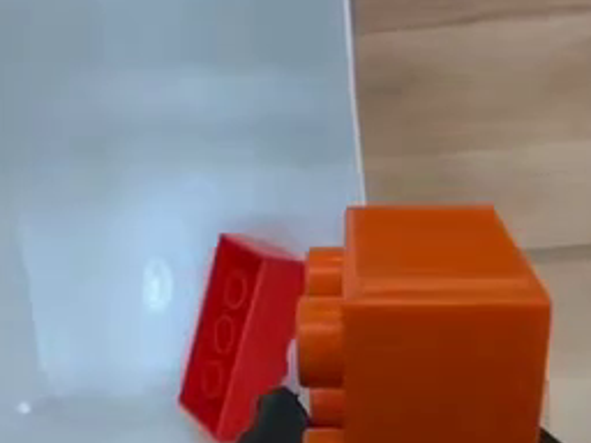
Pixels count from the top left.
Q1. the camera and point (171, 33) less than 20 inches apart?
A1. Yes

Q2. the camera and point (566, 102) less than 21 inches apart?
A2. Yes

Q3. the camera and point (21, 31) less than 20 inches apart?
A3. Yes

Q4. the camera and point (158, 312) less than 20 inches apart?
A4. Yes

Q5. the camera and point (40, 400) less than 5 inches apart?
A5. No

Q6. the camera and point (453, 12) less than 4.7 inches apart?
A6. No

